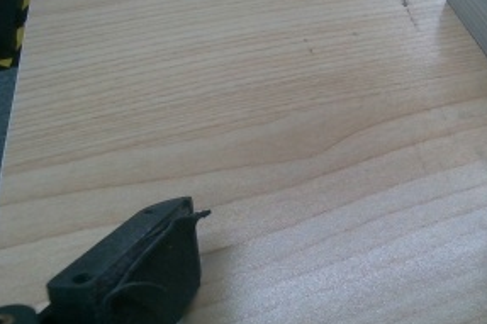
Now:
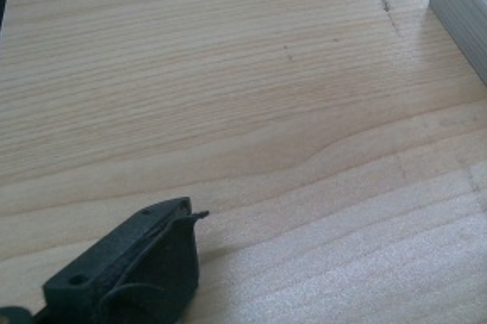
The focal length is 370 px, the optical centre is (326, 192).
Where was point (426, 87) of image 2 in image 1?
[445, 80]
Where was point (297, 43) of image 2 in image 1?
[317, 36]
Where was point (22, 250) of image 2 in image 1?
[51, 232]
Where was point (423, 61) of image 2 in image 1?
[441, 56]
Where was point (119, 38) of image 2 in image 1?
[142, 29]
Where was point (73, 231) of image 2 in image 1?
[100, 215]
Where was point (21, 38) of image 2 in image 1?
[47, 28]
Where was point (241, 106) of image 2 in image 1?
[263, 96]
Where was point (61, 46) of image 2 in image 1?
[86, 36]
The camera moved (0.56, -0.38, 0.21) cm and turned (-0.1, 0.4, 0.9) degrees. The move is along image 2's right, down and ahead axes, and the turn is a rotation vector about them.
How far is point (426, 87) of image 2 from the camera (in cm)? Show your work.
Match in image 1: (445, 80)
Lens distortion: small
With the camera's turn undone = (445, 80) rotated by (0.1, -0.4, -0.9) degrees = (440, 78)
Disparity in x = 440 - 426 = 14 px
Pixels from centre = 440 - 326 = 114 px
Depth = (focal length * move right - pixels from centre * move ahead) / disparity = (370 * 0.56 - 114 * 0.21) / 14 = (207.2 - 23.94) / 14 = 183.26 / 14 = 13.1 cm
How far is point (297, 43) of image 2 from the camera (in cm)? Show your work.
Match in image 1: (317, 36)
Lens distortion: small
With the camera's turn undone = (317, 36) rotated by (0.1, -0.4, -0.9) degrees = (312, 35)
Disparity in x = 312 - 297 = 15 px
Pixels from centre = 312 - 326 = -14 px
Depth = (focal length * move right - pixels from centre * move ahead) / disparity = (370 * 0.56 - (-14) * 0.21) / 15 = (207.2 - (-2.94)) / 15 = 210.14 / 15 = 14.0 cm
